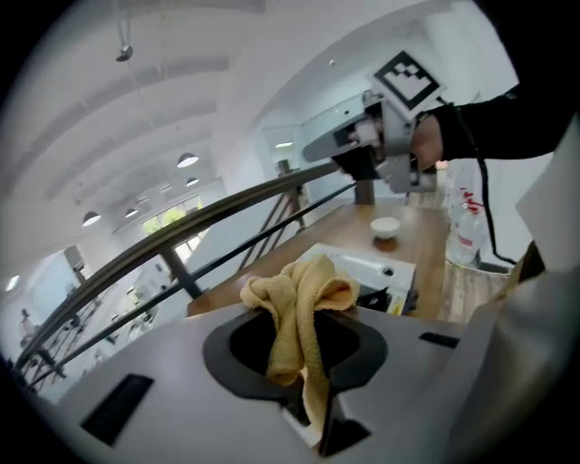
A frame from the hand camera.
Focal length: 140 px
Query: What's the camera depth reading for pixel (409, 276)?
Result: Depth: 19.3 cm.
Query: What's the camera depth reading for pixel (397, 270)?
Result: Depth: 21.5 cm.
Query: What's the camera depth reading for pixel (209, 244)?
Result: Depth: 179.5 cm.
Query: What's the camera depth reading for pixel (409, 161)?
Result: Depth: 11.5 cm.
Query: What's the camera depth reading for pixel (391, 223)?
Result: Depth: 43.1 cm.
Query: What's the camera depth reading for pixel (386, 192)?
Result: Depth: 263.7 cm.
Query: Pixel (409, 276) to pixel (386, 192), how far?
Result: I get 325.8 cm.
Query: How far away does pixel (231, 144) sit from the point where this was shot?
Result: Maybe 326.2 cm.
